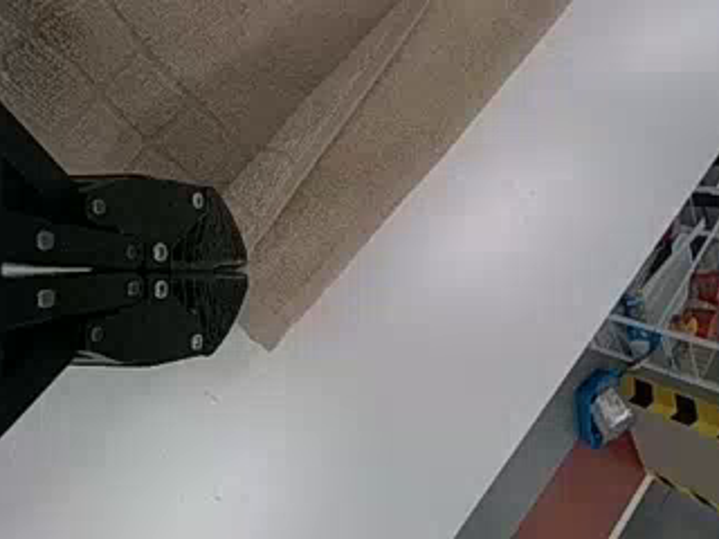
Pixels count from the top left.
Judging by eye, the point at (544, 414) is 191.1 centimeters from the camera.
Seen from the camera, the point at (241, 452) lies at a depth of 29.5 centimeters.
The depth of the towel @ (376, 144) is 28.6 centimeters.
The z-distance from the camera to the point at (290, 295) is 27.3 centimeters.
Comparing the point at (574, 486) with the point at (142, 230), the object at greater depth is the point at (574, 486).
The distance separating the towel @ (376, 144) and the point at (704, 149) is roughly 49.3 centimeters.
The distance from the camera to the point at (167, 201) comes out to 16.8 centimeters.
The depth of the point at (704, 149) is 55.1 centimeters.
